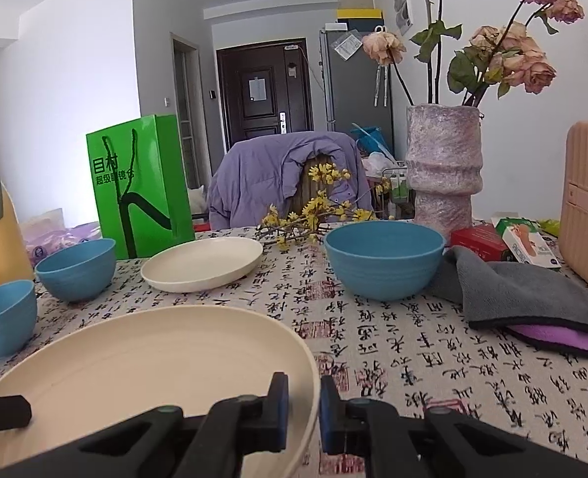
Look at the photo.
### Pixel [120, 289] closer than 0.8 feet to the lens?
no

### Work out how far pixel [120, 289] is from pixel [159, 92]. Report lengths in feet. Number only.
9.8

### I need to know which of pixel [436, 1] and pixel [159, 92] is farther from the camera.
pixel [159, 92]

